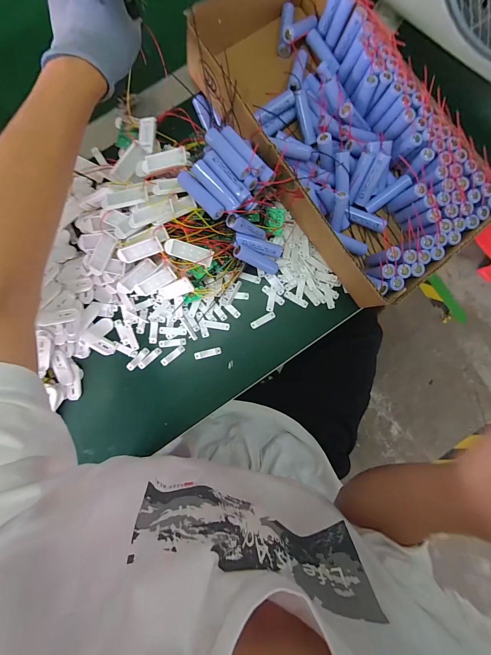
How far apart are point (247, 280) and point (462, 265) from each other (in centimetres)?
113.4

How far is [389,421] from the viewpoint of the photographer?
1.148 m

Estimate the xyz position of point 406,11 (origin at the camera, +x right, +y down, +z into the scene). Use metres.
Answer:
(0.215, -0.420, 0.402)

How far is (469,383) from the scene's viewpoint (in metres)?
1.138

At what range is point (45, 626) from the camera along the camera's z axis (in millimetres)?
153

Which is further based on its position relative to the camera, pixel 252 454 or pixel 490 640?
pixel 490 640

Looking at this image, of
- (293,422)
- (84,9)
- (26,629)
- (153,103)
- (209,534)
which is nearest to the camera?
(26,629)

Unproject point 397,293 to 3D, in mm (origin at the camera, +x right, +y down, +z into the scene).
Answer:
(184, -41, 366)

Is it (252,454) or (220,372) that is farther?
(252,454)

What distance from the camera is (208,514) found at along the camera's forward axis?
280 millimetres

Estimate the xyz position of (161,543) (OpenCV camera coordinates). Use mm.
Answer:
(-64, 164, 230)

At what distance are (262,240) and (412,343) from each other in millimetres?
1009

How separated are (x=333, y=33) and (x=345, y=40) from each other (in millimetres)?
25

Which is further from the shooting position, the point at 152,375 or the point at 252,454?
the point at 252,454

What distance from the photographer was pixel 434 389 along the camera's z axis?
1.141 metres

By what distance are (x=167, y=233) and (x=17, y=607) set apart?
0.341 metres

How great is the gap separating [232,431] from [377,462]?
2.766ft

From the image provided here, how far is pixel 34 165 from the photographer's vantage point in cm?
25.1

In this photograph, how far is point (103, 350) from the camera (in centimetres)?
41.6

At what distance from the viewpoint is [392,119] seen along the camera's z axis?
40.3 centimetres

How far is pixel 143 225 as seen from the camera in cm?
36.7

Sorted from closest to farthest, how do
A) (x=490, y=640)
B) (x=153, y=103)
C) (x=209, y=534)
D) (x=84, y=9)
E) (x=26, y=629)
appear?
1. (x=26, y=629)
2. (x=209, y=534)
3. (x=84, y=9)
4. (x=153, y=103)
5. (x=490, y=640)

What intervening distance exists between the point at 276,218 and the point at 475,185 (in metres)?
0.250
